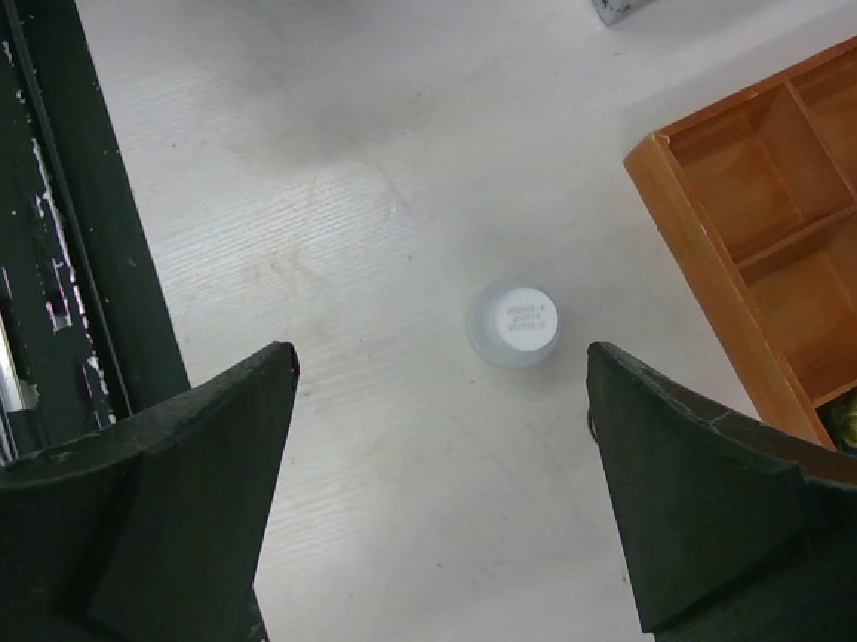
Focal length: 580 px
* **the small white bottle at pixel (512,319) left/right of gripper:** Right.
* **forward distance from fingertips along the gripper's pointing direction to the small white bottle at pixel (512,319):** 6.9 centimetres.
